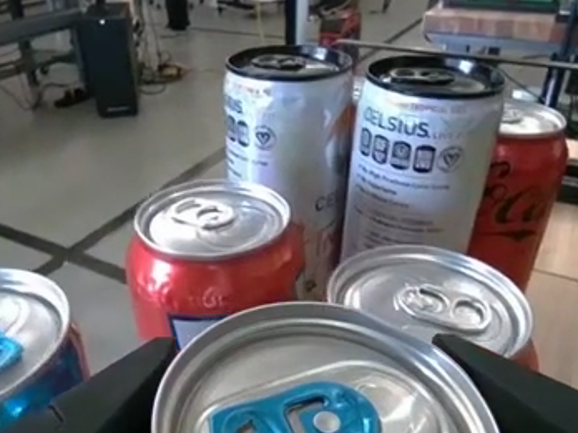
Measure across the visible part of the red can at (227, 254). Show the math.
Actual size ≈ 6.2 cm
Endpoints: (127, 274), (303, 240)
Apparent size = sqrt((303 - 127)^2 + (274 - 240)^2) = 179 px
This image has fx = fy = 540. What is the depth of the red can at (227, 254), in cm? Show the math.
Distance = focal length * actual size / apparent size = 540 * 6.2 / 179 = 18.7 cm
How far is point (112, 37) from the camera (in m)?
3.253
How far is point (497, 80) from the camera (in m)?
0.212
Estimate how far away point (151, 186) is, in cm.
260.4
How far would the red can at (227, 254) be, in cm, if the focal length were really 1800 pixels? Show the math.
Distance = focal length * actual size / apparent size = 1800 * 6.2 / 179 = 62.3 cm
